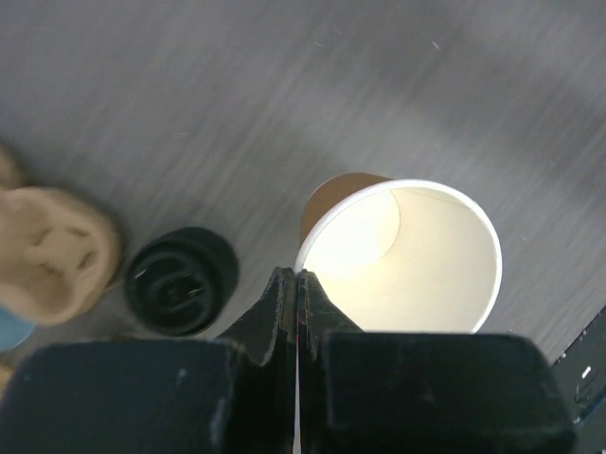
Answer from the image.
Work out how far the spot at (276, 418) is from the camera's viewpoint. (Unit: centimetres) approx. 6.3 centimetres
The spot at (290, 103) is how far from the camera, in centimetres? approx. 35.0 centimetres
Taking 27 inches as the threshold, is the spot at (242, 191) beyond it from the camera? no
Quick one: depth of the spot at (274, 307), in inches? approx. 3.9 inches
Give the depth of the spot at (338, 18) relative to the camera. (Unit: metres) approx. 0.339 metres
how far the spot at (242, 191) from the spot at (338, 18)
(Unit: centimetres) approx. 18.3 centimetres
